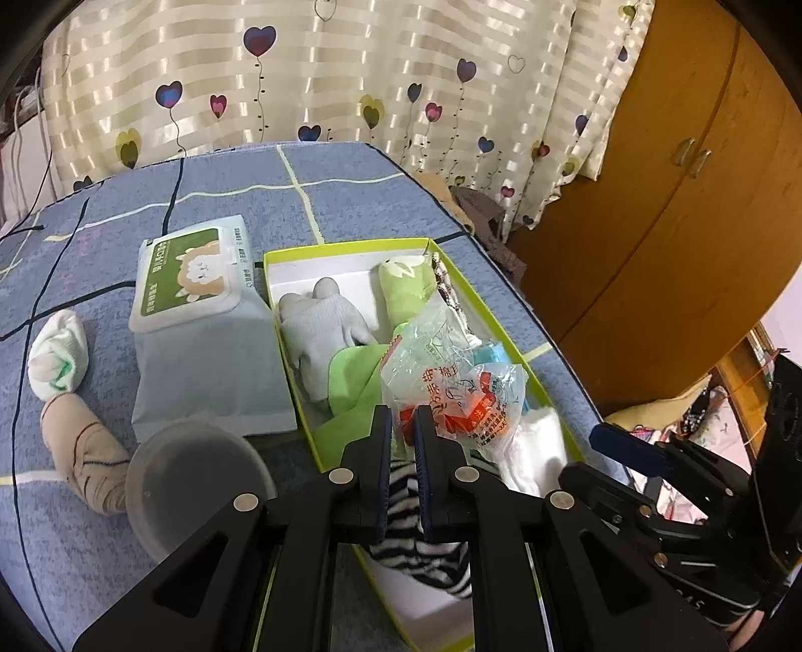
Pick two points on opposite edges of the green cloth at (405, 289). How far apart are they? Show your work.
True size ≈ 4.1 cm
Endpoints: (384, 295), (435, 281)
Apparent size = sqrt((435 - 384)^2 + (295 - 281)^2) = 53 px
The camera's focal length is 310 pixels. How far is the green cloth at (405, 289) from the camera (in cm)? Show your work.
Distance from the camera = focal length * true size / apparent size = 310 * 4.1 / 53 = 24.0 cm
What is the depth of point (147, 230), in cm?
23.9
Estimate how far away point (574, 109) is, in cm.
54.1
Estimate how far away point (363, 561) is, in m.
0.115
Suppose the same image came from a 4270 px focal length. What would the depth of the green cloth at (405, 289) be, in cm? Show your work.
Distance from the camera = focal length * true size / apparent size = 4270 * 4.1 / 53 = 330.3 cm
